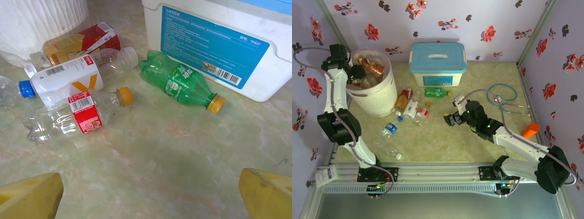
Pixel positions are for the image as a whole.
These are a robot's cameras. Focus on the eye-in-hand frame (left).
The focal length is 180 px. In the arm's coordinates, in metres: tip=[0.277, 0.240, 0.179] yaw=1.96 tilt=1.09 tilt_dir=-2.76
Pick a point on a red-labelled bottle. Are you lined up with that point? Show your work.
Red-labelled bottle: at (84, 113)
Spot straight below the gripper: (149, 217)
Offset right in the image ≈ -0.089 m
Offset up in the image ≈ 0.122 m
Image right, in the arm's axes = (cos(yaw), sin(yaw)) = (cos(1.96), sin(1.96)) = (-0.379, 0.925)
Image up, in the arm's axes = (-sin(yaw), cos(yaw)) = (-0.925, -0.379)
Move = offset right × image right + offset up × image up = -0.089 × (-0.379, 0.925) + 0.122 × (-0.925, -0.379) = (-0.079, -0.129) m
New position = tip + move = (0.277, 0.240) + (-0.079, -0.129) = (0.198, 0.111) m
Length of the move = √((-0.079)² + (-0.129)²) = 0.151 m
Lined up (within 0.02 m)? 0.151 ≥ 0.02, so no
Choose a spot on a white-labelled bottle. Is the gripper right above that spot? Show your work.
White-labelled bottle: at (68, 80)
Spot straight below the gripper: (149, 217)
Offset right in the image ≈ -0.125 m
Offset up in the image ≈ 0.183 m
Image right, in the arm's axes = (cos(yaw), sin(yaw)) = (cos(1.96), sin(1.96)) = (-0.379, 0.925)
Image up, in the arm's axes = (-sin(yaw), cos(yaw)) = (-0.925, -0.379)
Move = offset right × image right + offset up × image up = -0.125 × (-0.379, 0.925) + 0.183 × (-0.925, -0.379) = (-0.122, -0.185) m
New position = tip + move = (0.277, 0.240) + (-0.122, -0.185) = (0.155, 0.055) m
Length of the move = √((-0.122)² + (-0.185)²) = 0.222 m
Lined up (within 0.02 m)? 0.222 ≥ 0.02, so no
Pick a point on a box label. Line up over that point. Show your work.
Box label: at (215, 50)
Spot straight below the gripper: (149, 217)
Offset right in the image ≈ 0.117 m
Offset up in the image ≈ 0.235 m
Image right, in the arm's axes = (cos(yaw), sin(yaw)) = (cos(1.96), sin(1.96)) = (-0.379, 0.925)
Image up, in the arm's axes = (-sin(yaw), cos(yaw)) = (-0.925, -0.379)
Move = offset right × image right + offset up × image up = 0.117 × (-0.379, 0.925) + 0.235 × (-0.925, -0.379) = (-0.262, 0.019) m
New position = tip + move = (0.277, 0.240) + (-0.262, 0.019) = (0.015, 0.259) m
Length of the move = √((-0.262)² + 0.019²) = 0.263 m
Lined up before moving (within 0.02 m)? 0.263 ≥ 0.02, so no
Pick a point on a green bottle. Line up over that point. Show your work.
Green bottle: at (180, 84)
Spot straight below the gripper: (149, 217)
Offset right in the image ≈ 0.053 m
Offset up in the image ≈ 0.178 m
Image right, in the arm's axes = (cos(yaw), sin(yaw)) = (cos(1.96), sin(1.96)) = (-0.379, 0.925)
Image up, in the arm's axes = (-sin(yaw), cos(yaw)) = (-0.925, -0.379)
Move = offset right × image right + offset up × image up = 0.053 × (-0.379, 0.925) + 0.178 × (-0.925, -0.379) = (-0.185, -0.018) m
New position = tip + move = (0.277, 0.240) + (-0.185, -0.018) = (0.092, 0.222) m
Length of the move = √((-0.185)² + (-0.018)²) = 0.186 m
Lined up before moving (within 0.02 m)? 0.186 ≥ 0.02, so no
